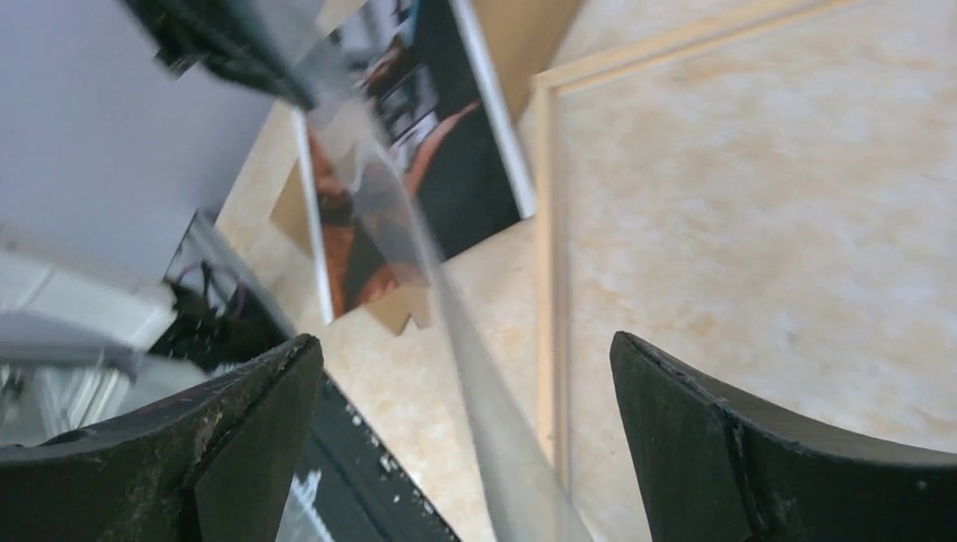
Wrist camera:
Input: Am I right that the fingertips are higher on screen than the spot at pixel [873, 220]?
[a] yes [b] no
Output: b
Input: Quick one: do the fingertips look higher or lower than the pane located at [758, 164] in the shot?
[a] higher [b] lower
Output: b
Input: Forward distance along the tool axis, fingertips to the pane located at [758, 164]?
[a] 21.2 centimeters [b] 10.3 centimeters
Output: a
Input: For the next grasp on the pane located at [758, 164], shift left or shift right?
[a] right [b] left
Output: a
